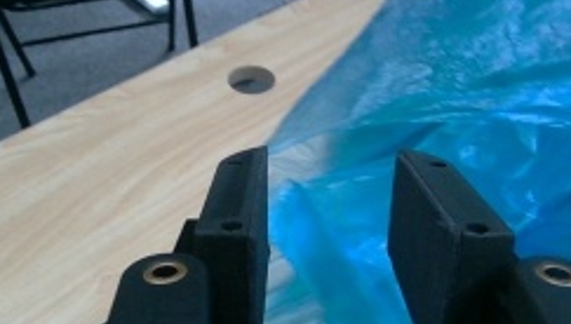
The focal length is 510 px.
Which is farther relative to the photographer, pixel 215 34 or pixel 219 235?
pixel 215 34

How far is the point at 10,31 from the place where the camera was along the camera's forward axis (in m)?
1.288

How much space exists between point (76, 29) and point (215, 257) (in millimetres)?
1774

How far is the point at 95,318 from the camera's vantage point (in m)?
0.348

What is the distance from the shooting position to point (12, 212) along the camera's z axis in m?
0.407

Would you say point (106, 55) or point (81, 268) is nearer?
point (81, 268)

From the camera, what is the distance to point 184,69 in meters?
0.552

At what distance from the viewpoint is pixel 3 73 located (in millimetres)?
1100

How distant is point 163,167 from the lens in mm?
450

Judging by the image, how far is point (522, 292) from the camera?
67 millimetres

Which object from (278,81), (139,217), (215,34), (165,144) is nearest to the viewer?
(139,217)

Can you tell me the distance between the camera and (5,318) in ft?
1.132

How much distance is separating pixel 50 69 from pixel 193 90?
1.179 meters

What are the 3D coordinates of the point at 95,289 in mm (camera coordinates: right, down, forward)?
(-137, 92, 363)

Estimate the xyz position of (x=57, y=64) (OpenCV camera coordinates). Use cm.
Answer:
(-68.6, -29.3, 153.8)

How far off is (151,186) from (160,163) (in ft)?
0.092

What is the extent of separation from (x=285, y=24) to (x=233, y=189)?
56.0 cm

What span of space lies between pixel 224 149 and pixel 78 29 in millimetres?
1402

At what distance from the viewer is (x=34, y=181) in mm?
432

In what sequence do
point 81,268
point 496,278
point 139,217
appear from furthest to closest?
point 139,217
point 81,268
point 496,278

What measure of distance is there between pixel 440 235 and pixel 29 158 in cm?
44.8

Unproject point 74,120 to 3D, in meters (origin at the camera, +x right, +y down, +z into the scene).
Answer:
(-0.202, -0.039, 0.487)

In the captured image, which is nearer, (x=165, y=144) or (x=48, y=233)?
(x=48, y=233)
